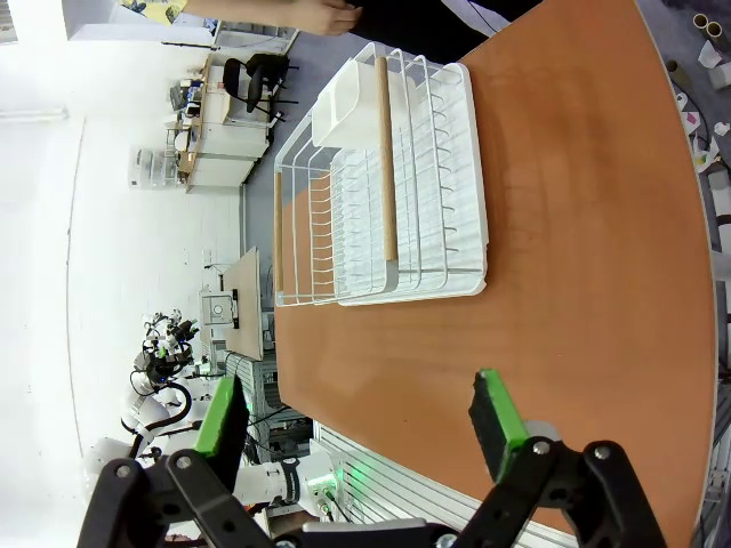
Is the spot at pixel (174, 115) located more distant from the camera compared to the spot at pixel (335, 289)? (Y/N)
Y
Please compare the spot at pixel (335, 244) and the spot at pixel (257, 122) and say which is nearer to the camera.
The spot at pixel (335, 244)
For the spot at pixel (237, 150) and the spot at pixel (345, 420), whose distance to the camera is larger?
The spot at pixel (237, 150)
